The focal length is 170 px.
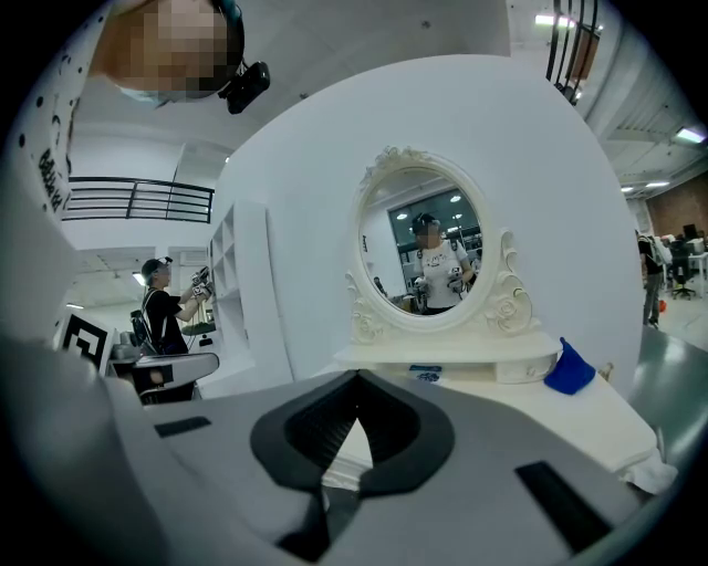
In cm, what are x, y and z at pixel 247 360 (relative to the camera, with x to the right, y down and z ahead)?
(-75.9, 52.2, 98.7)

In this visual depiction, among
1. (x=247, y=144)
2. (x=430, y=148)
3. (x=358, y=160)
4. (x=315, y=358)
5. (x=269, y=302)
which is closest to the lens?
(x=430, y=148)

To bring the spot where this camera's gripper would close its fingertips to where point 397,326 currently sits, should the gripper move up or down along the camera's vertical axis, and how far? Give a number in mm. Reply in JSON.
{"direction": "down", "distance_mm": 99}

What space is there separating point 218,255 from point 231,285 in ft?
1.776

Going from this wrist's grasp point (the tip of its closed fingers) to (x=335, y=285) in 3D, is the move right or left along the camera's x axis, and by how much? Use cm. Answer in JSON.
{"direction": "left", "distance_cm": 9.4}

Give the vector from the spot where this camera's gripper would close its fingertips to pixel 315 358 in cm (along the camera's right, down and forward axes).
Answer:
(-23.6, 38.2, 83.3)

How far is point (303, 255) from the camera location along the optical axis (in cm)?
92.6

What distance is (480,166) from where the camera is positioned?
16.56 inches

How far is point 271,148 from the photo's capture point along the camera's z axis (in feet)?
3.787

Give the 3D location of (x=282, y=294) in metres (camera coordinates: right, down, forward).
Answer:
(-0.501, 0.058, 1.080)

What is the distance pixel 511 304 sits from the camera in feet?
1.294

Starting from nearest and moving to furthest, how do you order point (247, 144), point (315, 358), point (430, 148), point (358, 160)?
point (430, 148)
point (358, 160)
point (315, 358)
point (247, 144)

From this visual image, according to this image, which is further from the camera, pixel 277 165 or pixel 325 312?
pixel 277 165

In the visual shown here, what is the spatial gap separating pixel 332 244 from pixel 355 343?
18.71 inches

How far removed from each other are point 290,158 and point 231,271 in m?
0.947

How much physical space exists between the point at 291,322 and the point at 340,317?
1.402 ft

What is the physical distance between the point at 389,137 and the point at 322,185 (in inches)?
16.44

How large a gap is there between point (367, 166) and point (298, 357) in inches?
45.52

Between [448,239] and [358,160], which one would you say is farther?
[358,160]

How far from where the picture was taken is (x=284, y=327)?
109.3 cm

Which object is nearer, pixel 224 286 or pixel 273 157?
pixel 273 157

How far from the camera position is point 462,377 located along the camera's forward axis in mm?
427

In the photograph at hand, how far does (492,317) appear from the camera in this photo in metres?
0.430

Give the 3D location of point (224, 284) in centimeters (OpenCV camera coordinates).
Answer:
(-124.7, -1.3, 133.7)

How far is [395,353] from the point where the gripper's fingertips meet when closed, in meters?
0.497

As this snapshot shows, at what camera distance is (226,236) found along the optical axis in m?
1.114

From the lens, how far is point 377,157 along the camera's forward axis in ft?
1.872
